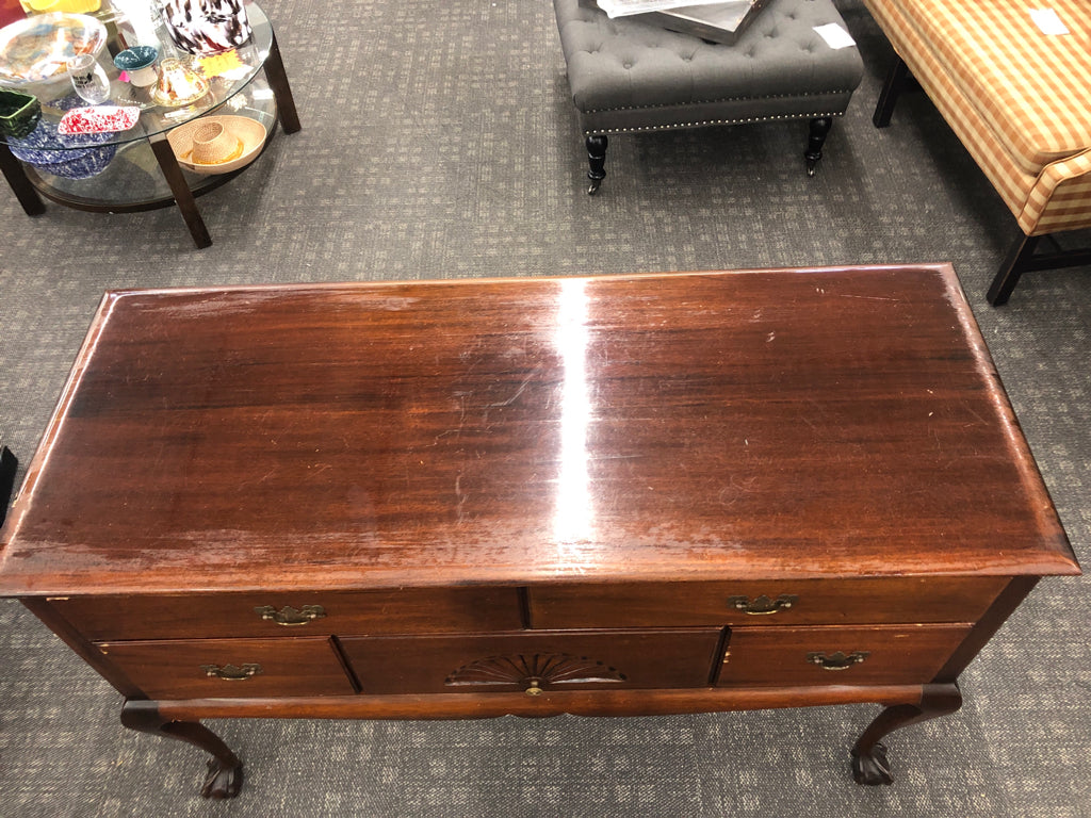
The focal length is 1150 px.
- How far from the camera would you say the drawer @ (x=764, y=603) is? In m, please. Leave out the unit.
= 1.73
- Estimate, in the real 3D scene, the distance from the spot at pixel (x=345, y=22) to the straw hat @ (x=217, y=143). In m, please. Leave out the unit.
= 0.80
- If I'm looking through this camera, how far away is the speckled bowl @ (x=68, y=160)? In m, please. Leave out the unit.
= 2.97
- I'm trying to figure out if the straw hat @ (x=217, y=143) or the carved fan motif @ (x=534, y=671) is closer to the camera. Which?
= carved fan motif
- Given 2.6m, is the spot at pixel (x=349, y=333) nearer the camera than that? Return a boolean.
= true
